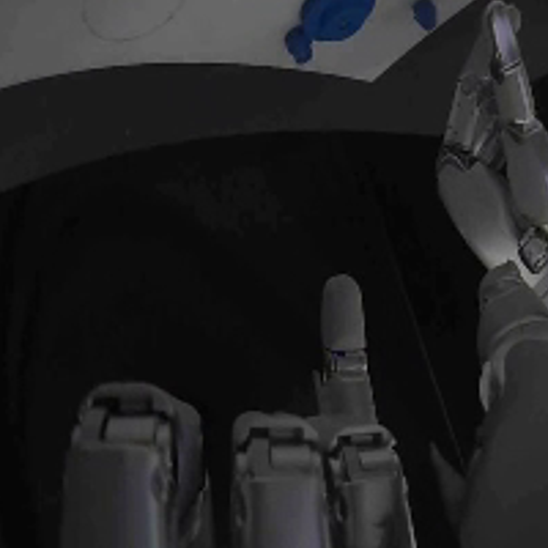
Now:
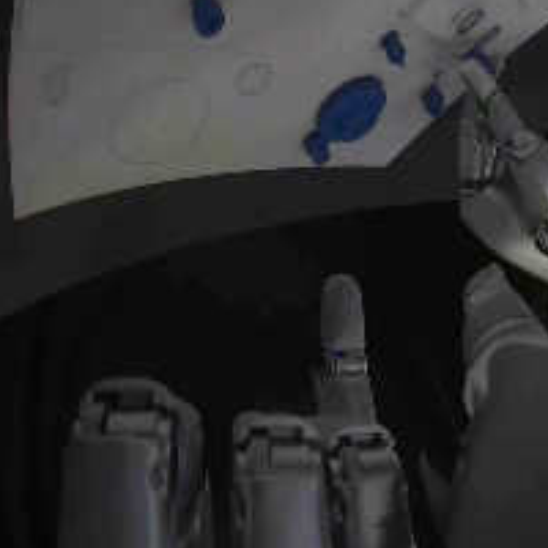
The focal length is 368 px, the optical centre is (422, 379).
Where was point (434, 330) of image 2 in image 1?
[412, 264]
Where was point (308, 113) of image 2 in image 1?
[292, 5]
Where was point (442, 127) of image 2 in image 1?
[434, 48]
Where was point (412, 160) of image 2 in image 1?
[399, 80]
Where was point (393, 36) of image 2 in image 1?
out of view
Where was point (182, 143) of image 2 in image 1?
[157, 21]
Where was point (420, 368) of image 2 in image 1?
[395, 302]
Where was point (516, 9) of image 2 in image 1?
out of view
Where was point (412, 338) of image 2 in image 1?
[389, 270]
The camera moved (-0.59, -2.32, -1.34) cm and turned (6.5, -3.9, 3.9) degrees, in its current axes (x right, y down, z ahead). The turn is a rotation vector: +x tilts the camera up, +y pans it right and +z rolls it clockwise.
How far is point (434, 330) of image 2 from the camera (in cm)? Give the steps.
Same point in image 1: (412, 264)
Lens distortion: too large to triangulate
Depth by eye ≈ 86.6 cm
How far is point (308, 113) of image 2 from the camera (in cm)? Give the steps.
Same point in image 1: (292, 5)
Lens distortion: too large to triangulate
Depth by eye ≈ 25.2 cm
